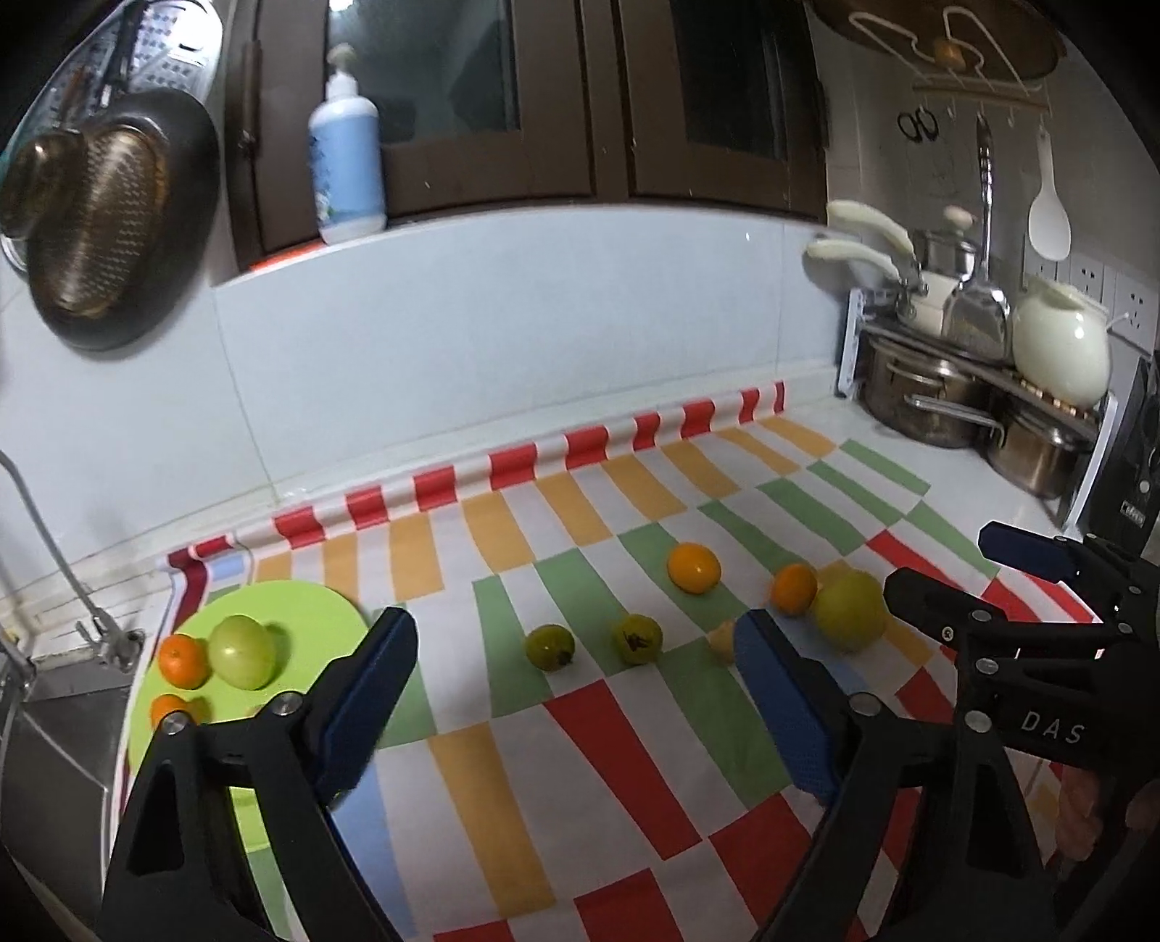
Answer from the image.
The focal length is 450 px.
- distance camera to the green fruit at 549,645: 24.0 cm
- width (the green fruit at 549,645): 2.8 cm
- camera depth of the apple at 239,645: 20.9 cm
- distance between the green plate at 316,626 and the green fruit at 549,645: 16.7 cm
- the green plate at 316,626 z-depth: 26.2 cm
